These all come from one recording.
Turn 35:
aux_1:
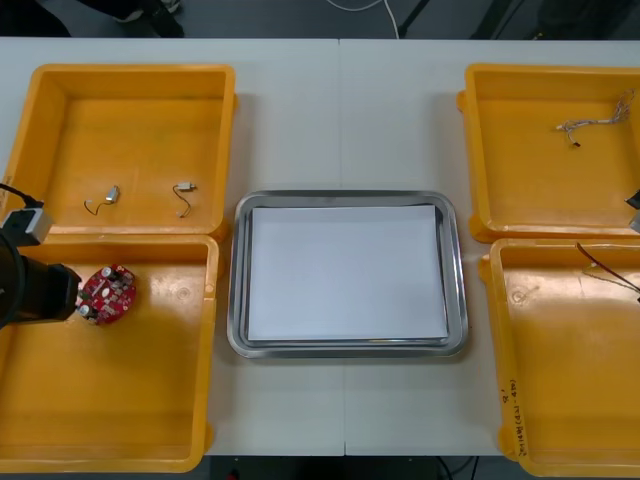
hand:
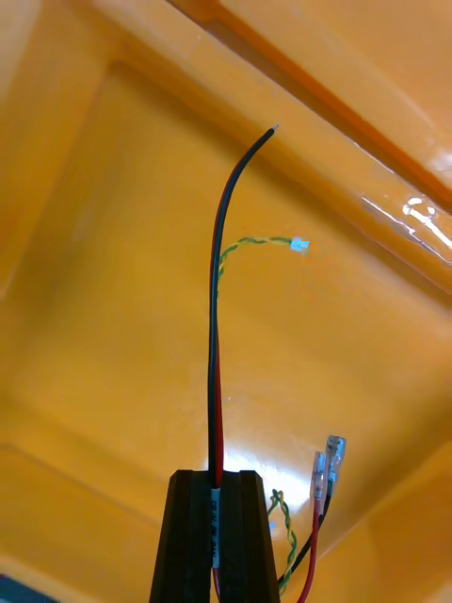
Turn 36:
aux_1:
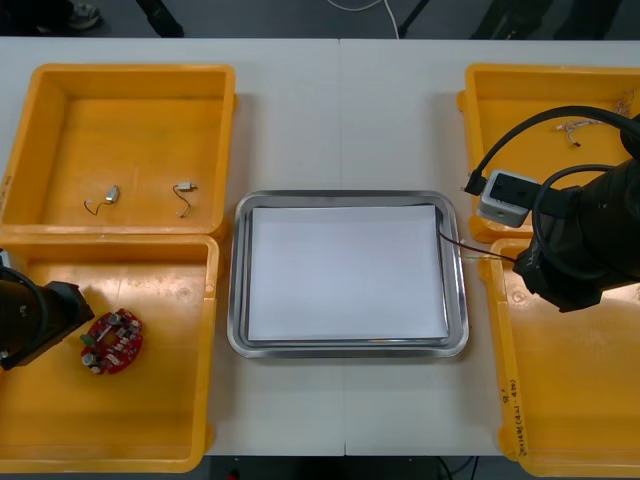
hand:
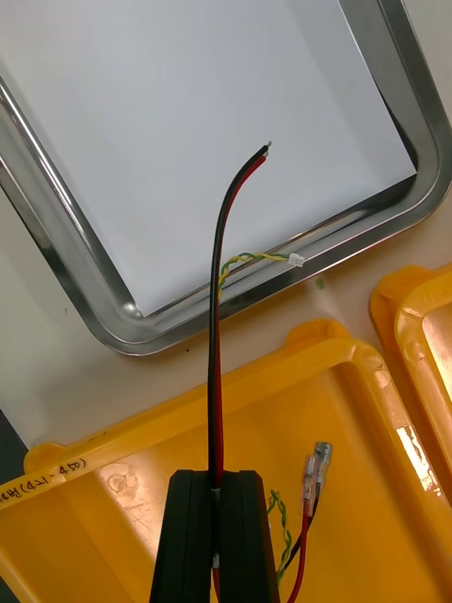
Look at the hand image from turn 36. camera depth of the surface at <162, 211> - 262 millimetres
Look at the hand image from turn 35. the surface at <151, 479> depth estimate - 280 millimetres
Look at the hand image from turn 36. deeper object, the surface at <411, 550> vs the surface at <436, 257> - the surface at <411, 550>
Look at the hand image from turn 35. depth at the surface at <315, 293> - 224 millimetres
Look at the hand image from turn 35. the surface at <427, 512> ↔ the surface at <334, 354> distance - 122 millimetres
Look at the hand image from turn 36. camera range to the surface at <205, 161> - 252 millimetres
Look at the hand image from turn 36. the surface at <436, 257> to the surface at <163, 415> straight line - 214 millimetres
